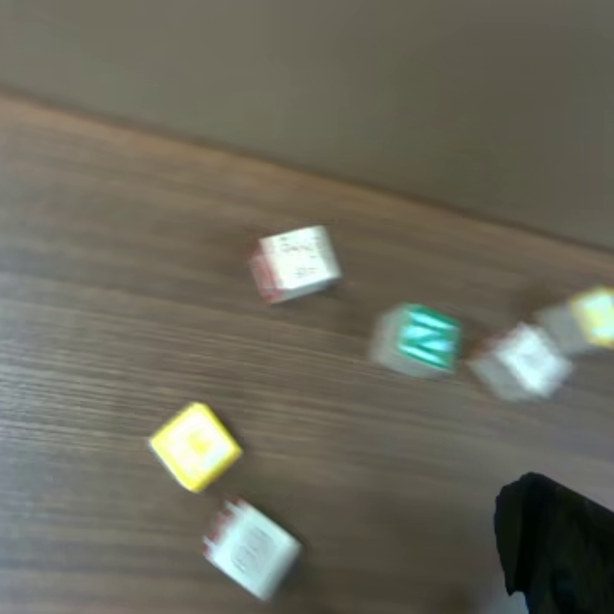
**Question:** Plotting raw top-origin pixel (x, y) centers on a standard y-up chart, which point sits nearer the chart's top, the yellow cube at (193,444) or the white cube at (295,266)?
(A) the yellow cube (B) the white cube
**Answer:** (A) the yellow cube

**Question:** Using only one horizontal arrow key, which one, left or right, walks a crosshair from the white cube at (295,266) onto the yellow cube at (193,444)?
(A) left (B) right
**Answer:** (A) left

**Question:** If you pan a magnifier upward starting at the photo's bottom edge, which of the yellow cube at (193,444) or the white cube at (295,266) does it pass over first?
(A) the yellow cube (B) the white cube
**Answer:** (A) the yellow cube

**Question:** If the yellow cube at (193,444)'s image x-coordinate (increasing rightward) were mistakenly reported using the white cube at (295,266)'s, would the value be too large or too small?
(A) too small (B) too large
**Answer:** (B) too large

